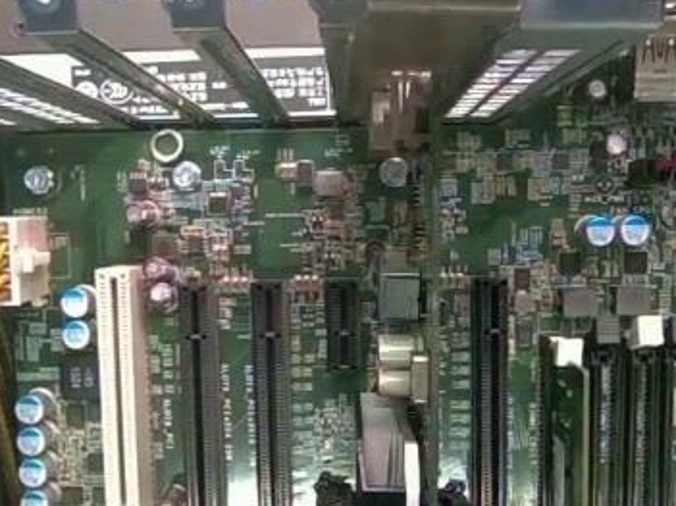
[request] If I'm looking through this camera, how far away is the spot at pixel 347,451? Answer in a sentence.
[reply] The distance between the lens and the spot at pixel 347,451 is 216 millimeters.
[request] Distance of the spot at pixel 70,481 from the lens? Answer in a sentence.
[reply] From where the picture was taken, the spot at pixel 70,481 is about 217 millimeters away.
[request] What's the z-distance of the spot at pixel 47,483 from the camera? Answer in a sentence.
[reply] The spot at pixel 47,483 appears at a camera distance of 215 millimeters.
[request] distance camera the spot at pixel 309,147
Answer in a sentence.
[reply] Looking through the camera, the spot at pixel 309,147 is about 214 millimeters away.
[request] distance from camera to the spot at pixel 603,233? Answer in a sentence.
[reply] In camera coordinates, the spot at pixel 603,233 has a depth of 204 millimeters.
